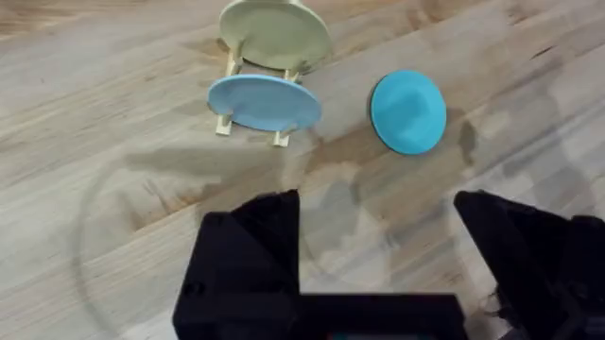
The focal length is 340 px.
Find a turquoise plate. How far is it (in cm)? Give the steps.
Location: (408, 112)
Opposite edges: (408, 70), (408, 154)
Size in the image = 154 - 70 = 84 px
Physical size ~ 11.4 cm
Distance = focal length * physical size / size in the image = 340 * 11.4 / 84 = 46.1 cm
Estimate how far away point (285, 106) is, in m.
0.35
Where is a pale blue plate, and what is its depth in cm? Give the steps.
Location: (266, 102)
Opposite edges: (208, 95), (321, 110)
Size in the image = sqrt((321 - 208)**2 + (110 - 95)**2) = 114 px
Physical size ~ 11.0 cm
Distance = focal length * physical size / size in the image = 340 * 11.0 / 114 = 32.8 cm
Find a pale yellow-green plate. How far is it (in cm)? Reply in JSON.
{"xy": [275, 33], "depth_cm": 34.8}
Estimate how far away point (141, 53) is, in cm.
37.9
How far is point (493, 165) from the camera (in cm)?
50.6
